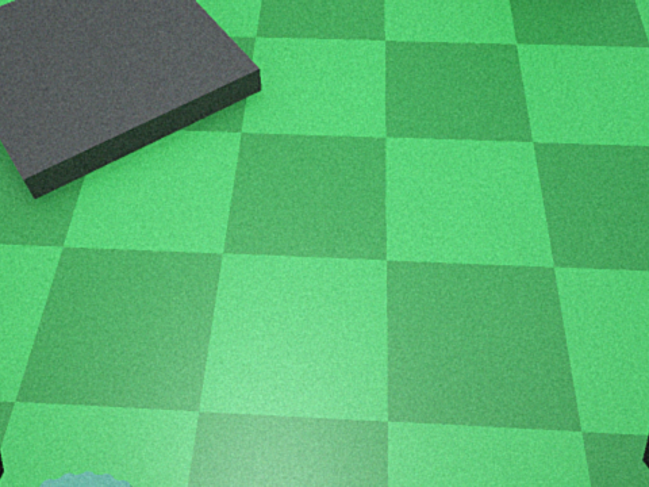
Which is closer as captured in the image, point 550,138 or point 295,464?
point 295,464

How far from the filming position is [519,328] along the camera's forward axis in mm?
181

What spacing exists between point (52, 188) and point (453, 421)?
13.6 cm

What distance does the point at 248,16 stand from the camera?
251 mm

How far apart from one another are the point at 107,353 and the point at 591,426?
12.3 cm

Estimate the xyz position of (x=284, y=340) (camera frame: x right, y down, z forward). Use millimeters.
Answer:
(-11, 26, 178)

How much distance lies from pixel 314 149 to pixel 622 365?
0.11 meters

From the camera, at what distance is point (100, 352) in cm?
17.6

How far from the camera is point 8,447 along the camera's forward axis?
0.531ft

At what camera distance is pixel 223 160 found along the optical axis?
0.21 m

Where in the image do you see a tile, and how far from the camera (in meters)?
(95, 79), 0.219 meters

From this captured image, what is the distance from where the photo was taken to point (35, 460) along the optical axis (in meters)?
0.16

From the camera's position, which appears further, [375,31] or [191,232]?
[375,31]

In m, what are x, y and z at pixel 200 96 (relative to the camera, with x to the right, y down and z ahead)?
(-0.040, -0.047, 0.215)

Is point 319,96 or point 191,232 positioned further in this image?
point 319,96

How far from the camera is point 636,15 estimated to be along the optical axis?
0.25 metres

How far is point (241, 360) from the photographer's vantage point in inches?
6.89

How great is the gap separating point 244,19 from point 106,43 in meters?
0.05
